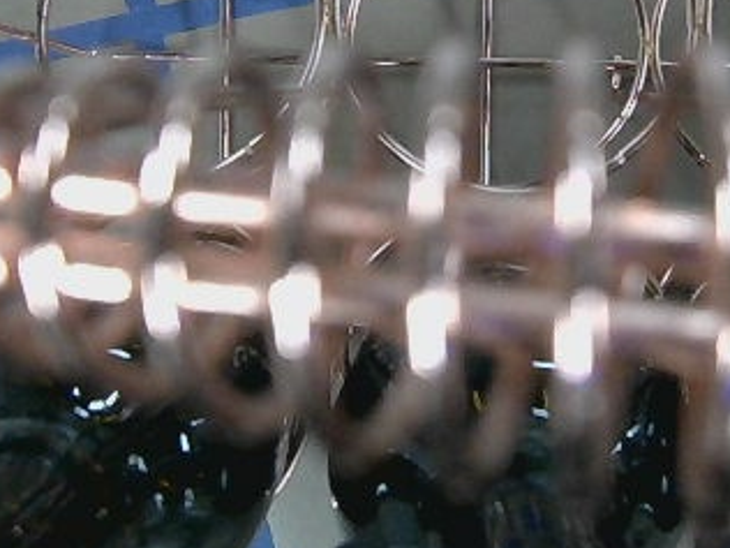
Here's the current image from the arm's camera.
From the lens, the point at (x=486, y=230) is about 148mm away.
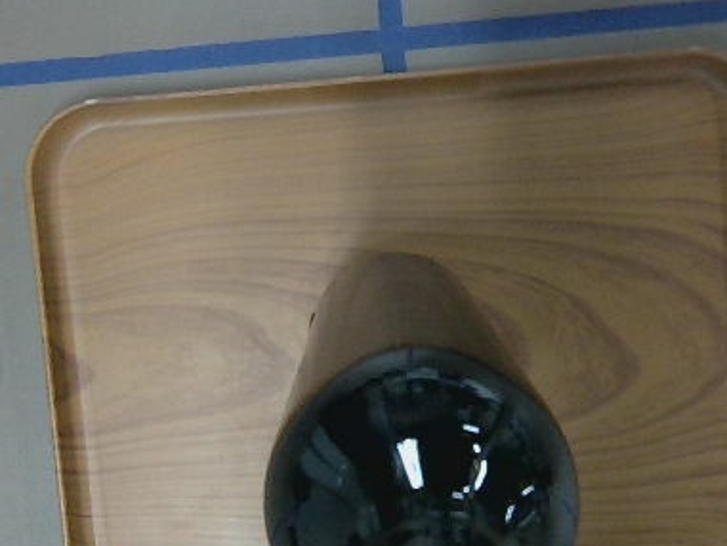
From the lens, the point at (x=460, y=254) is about 378mm away.
